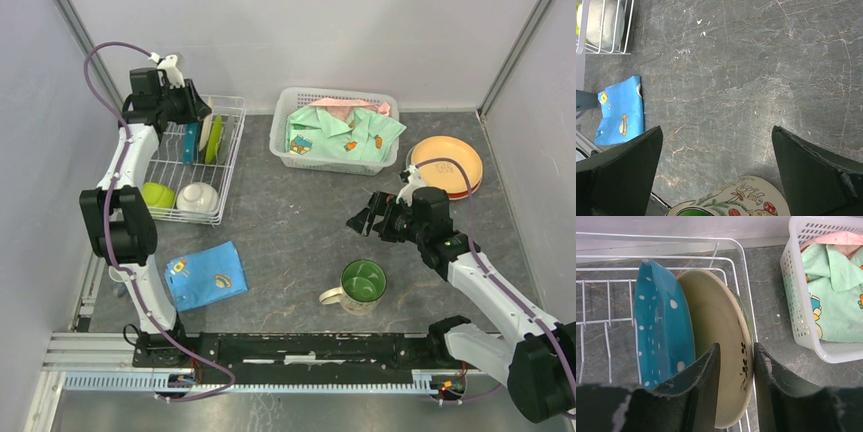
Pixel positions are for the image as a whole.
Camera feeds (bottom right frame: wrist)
Query: What is the separation between the fingertips and the cream plate at x=717, y=326?
A: 0.6 inches
B: 1.3 inches
C: 0.9 inches
D: 2.1 inches
Result: B
